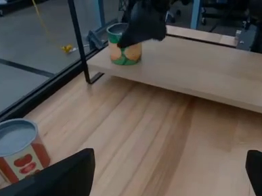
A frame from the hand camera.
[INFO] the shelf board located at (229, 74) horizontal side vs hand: Right.
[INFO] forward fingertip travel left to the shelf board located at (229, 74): 12.3 in.
